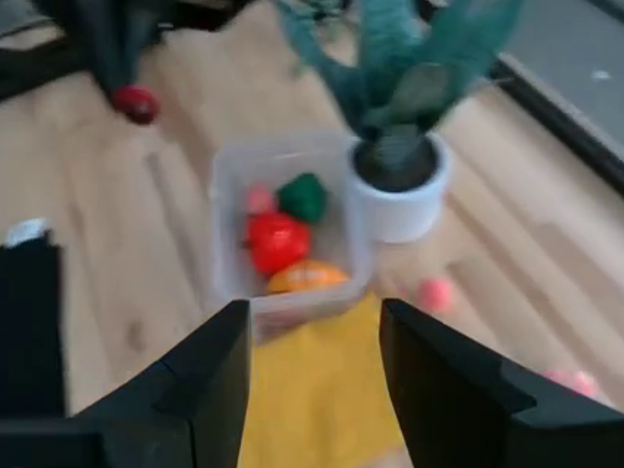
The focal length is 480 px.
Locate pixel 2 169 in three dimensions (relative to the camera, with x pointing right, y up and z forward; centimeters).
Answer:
(-39.4, 8.2, 57.6)

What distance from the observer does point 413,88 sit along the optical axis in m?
0.292

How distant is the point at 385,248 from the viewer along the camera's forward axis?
1.536 ft

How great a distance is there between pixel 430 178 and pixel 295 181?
128 millimetres

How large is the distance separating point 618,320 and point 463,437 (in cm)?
41.6

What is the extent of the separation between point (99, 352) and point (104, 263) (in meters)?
0.099

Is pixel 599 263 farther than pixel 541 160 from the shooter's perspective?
No

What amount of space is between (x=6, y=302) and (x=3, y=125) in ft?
0.973

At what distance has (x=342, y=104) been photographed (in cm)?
36.8

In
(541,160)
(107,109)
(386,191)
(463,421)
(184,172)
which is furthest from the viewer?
(107,109)

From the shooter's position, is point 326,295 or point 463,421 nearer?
point 463,421

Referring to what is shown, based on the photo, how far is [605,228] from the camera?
0.459 metres

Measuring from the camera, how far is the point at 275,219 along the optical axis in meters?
0.433

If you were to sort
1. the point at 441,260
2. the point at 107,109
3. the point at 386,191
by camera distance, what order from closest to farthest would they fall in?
the point at 386,191 → the point at 441,260 → the point at 107,109

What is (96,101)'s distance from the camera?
2.063 feet

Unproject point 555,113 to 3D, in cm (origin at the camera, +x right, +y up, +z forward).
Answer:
(25.6, 12.7, 52.0)

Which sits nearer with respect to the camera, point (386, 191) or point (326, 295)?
point (326, 295)

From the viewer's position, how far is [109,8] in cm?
25.1

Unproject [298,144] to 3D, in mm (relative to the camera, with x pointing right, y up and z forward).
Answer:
(-13, 85, 456)

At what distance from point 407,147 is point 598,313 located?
0.216 meters

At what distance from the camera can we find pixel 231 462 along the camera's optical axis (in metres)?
0.083

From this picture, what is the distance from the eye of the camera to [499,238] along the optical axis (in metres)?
0.463

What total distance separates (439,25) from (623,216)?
27.0 centimetres
